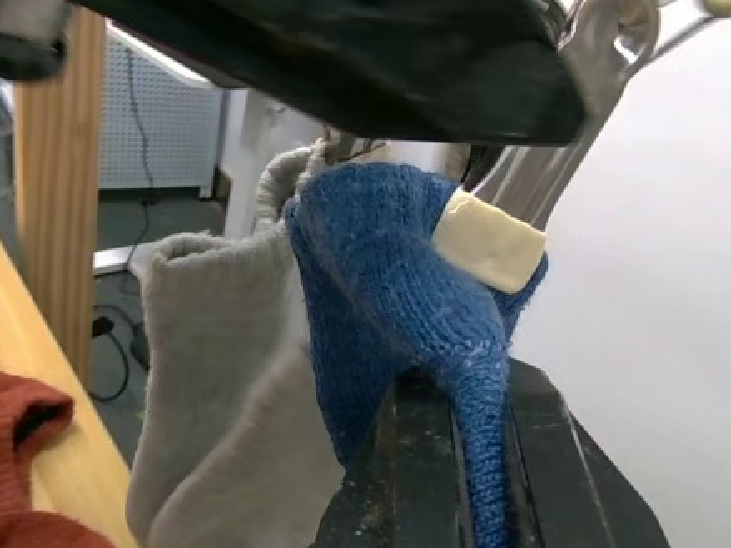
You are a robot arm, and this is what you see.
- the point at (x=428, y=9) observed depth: 7.7 centimetres
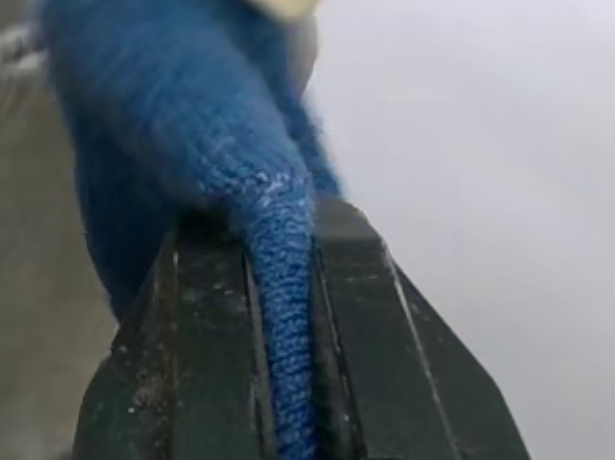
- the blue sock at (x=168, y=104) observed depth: 8.4 centimetres
